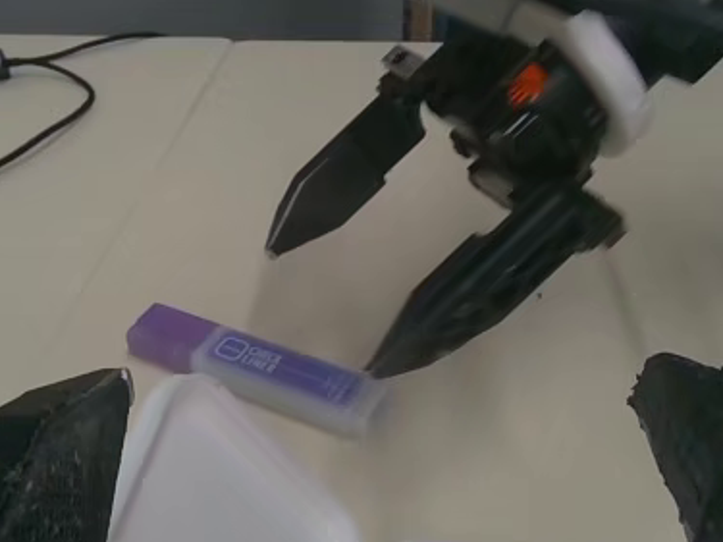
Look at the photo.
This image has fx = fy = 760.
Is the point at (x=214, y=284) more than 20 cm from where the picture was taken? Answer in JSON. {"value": true}
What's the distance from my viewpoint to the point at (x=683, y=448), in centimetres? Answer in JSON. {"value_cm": 9.1}
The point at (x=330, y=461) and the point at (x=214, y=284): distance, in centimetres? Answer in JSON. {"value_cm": 12.2}
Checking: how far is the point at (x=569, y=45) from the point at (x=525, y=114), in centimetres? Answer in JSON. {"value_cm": 2.0}
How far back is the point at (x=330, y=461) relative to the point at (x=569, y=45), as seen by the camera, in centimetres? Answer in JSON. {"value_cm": 7.0}
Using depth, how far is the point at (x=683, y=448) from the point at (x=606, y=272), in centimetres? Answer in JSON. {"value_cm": 27.9}
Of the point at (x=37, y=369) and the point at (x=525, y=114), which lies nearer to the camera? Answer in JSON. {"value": "point at (x=525, y=114)"}
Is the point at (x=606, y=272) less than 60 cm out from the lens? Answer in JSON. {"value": true}
